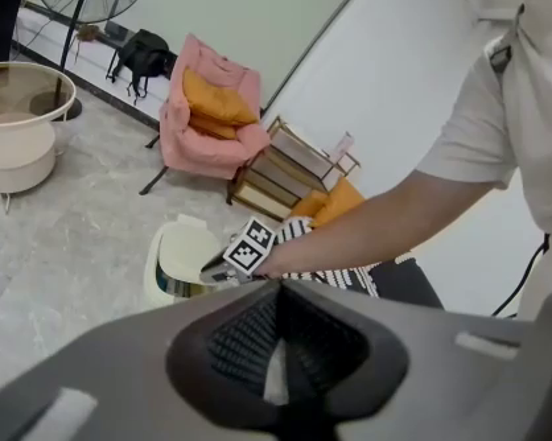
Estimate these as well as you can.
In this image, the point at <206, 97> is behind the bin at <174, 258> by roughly 37.0 centimeters.
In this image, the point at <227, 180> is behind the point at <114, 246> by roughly 79.4 centimeters.
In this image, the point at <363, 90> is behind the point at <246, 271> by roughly 89.9 centimeters.
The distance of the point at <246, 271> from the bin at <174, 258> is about 27.7 centimeters.
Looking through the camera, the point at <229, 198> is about 150.0 centimeters away.
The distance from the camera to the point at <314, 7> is 103.0 centimeters.
